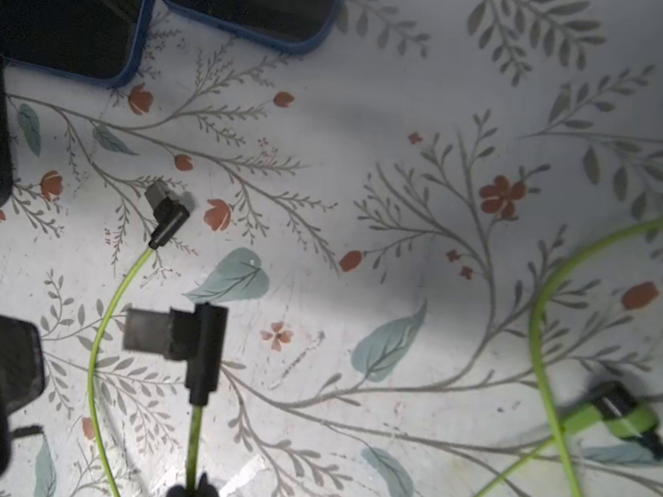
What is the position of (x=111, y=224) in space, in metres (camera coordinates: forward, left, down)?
(0.166, 0.091, -0.010)

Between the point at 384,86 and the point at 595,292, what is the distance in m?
0.092

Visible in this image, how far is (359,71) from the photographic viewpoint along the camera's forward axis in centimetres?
16.8

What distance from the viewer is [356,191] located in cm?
16.8

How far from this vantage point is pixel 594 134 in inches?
6.65

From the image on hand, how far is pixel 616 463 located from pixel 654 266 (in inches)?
2.32

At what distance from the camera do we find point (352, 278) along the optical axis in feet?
0.550

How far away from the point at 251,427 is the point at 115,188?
107mm

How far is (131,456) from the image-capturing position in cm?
16.6

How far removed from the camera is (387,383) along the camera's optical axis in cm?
16.8

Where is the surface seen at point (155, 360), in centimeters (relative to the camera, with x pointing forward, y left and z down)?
(16.6, 7.2, 4.3)

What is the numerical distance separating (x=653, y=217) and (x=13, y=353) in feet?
0.611

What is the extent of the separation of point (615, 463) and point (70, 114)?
229 mm

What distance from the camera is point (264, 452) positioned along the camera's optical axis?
0.167m

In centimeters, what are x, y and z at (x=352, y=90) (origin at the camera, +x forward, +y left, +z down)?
(16.8, -0.6, -5.3)

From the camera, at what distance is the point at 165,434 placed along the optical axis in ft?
0.546

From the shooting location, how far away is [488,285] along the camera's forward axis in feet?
0.552
